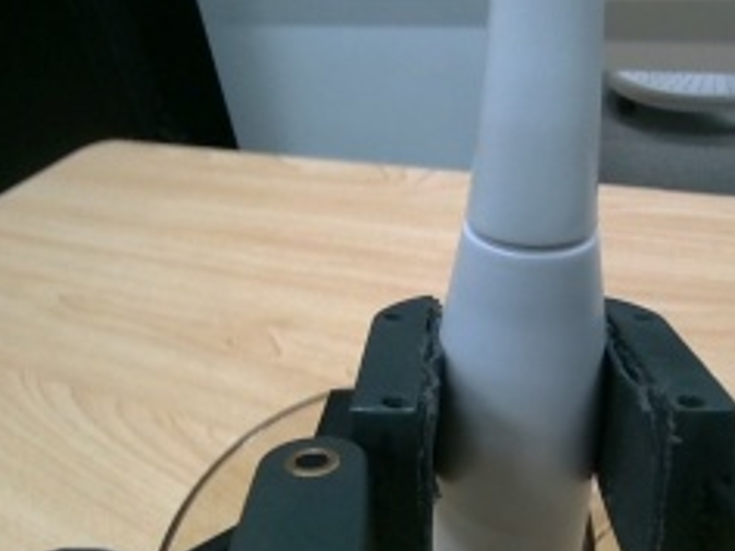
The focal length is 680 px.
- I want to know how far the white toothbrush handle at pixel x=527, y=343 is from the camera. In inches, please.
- Approximately 3.3 inches.
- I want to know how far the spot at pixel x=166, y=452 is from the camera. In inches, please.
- Approximately 11.1 inches.
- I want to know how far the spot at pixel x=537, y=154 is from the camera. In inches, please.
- Approximately 3.0 inches.
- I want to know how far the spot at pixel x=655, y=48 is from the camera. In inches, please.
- Approximately 46.1 inches.
